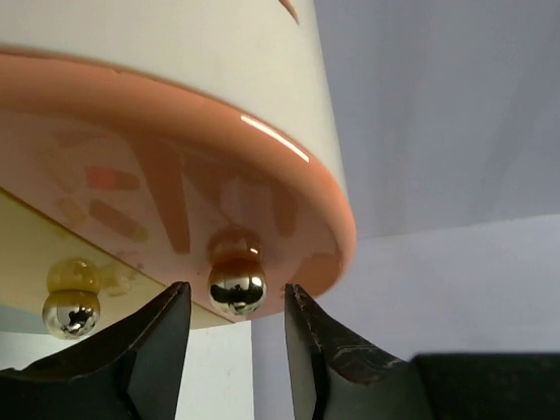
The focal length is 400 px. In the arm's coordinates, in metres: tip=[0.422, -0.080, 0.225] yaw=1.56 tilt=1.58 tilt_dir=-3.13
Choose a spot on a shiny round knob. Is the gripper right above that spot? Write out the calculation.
Shiny round knob: pixel (236, 280)
Where the gripper would land: (236, 291)
Error right in the image ≈ -0.004 m
Error up in the image ≈ 0.001 m
Image right, in the arm's axes = (cos(yaw), sin(yaw)) = (cos(1.56), sin(1.56)) = (0.011, 1.000)
Image up, in the arm's axes = (-sin(yaw), cos(yaw)) = (-1.000, 0.011)
Move = error right · image right + error up · image up = -0.004 · (0.011, 1.000) + 0.001 · (-1.000, 0.011) = (-0.001, -0.004) m
Target = tip + move = (0.422, -0.080) + (-0.001, -0.004) = (0.421, -0.084) m
Distance to move = √((-0.001)² + (-0.004)²) = 0.004 m
Lined up (within 0.02 m)? 0.004 < 0.02, so yes
